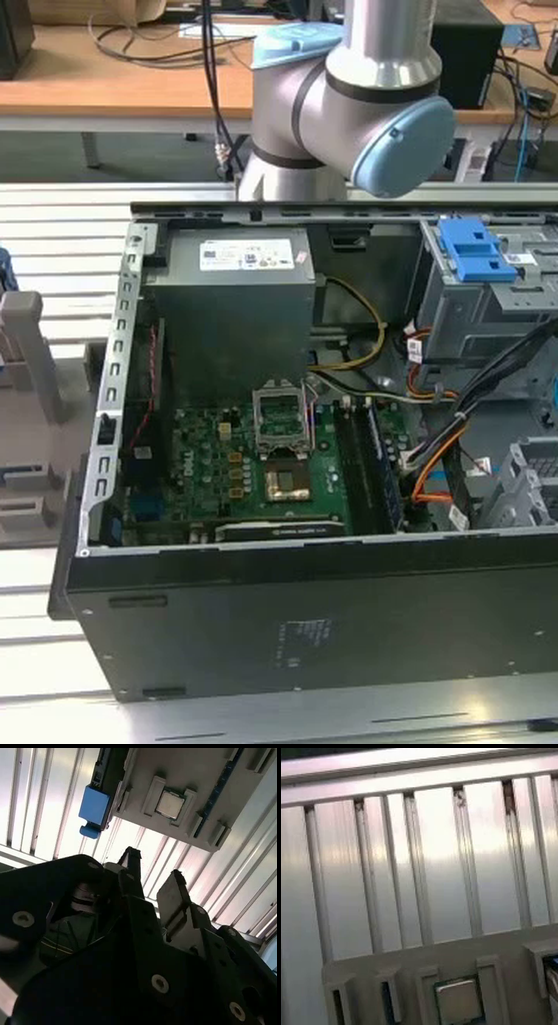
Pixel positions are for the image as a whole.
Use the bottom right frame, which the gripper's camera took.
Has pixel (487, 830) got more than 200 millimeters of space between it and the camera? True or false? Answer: True.
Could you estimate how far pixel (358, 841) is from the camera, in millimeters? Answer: 394 millimeters.
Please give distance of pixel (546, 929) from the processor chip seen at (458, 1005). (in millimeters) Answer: 90 millimeters.
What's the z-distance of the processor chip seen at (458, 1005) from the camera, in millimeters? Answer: 357 millimeters.
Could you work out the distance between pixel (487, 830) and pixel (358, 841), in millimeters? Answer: 104 millimeters.
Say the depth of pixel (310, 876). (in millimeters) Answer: 391 millimeters.
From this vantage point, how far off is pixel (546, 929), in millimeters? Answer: 361 millimeters.
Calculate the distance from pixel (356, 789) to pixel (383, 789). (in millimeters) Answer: 22 millimeters.
